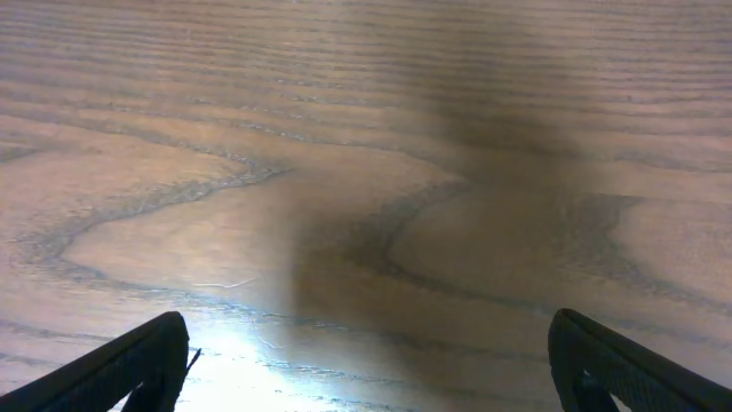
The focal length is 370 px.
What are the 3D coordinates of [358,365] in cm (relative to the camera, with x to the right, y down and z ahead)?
(-0.2, 6.6, 15.2)

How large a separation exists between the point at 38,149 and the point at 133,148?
43 mm

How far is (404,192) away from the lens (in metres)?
0.166

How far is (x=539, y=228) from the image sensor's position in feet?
0.536

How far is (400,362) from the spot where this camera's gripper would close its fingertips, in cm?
6.6

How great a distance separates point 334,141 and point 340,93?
24mm

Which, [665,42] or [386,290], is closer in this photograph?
[386,290]

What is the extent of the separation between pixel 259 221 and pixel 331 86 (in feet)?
0.234

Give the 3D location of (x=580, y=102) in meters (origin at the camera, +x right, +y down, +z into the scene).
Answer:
(0.104, -0.049, 0.176)

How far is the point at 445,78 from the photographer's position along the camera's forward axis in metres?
0.177

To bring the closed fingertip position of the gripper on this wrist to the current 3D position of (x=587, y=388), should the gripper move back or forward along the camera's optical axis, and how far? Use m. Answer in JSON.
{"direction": "back", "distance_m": 0.017}

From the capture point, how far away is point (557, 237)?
0.163 metres

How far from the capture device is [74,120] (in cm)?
17.0

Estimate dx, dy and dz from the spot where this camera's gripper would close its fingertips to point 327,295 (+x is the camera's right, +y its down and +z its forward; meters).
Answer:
(-0.015, 0.004, 0.062)

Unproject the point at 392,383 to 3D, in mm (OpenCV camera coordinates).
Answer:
(12, 73, 150)

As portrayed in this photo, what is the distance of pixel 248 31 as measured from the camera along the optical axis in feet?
0.591

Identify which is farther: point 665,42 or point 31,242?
point 665,42

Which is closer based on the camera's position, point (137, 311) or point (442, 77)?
point (137, 311)

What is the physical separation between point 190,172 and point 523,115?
15.6 centimetres

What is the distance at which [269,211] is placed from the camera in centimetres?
16.3

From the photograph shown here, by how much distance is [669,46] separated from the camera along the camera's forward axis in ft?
0.599

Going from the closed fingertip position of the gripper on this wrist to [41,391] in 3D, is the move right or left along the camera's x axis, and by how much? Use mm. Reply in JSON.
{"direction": "left", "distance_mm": 53}

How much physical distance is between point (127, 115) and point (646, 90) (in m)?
0.247

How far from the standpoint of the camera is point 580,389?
3.15 inches

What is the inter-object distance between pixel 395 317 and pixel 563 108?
12.5cm
